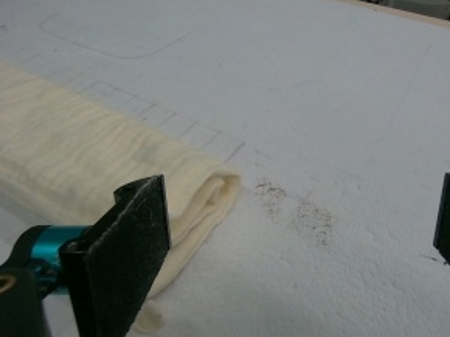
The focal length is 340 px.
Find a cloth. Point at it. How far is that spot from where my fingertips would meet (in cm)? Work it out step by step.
Where the fingertips would meet: at (293, 199), depth ≈ 11.2 cm
Cloth: at (55, 149), depth ≈ 17.5 cm
Ahead = object depth - fingertip depth = 17.5 - 11.2 = 6.3 cm
Right of the fingertips ≈ -11.9 cm
Down from the fingertips ≈ -2.2 cm
Distance = √(ahead² + right² + down²) = √(6.3² + (-11.9)² + (-2.2)²) = 13.6 cm
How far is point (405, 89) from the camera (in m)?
0.26
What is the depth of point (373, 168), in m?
0.20
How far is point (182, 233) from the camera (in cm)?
16.4
